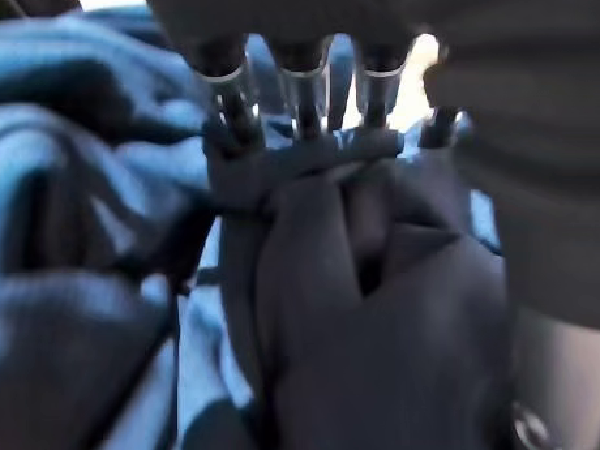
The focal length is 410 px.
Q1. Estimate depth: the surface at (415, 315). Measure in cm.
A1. ~10.6 cm

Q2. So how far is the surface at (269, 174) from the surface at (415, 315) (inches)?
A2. ~2.6 in

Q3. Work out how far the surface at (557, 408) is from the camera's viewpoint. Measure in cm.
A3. ~6.9 cm

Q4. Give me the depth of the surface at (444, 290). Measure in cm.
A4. ~11.1 cm

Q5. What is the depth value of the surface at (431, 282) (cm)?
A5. ~11.3 cm

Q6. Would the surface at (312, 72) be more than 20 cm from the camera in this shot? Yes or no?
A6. No

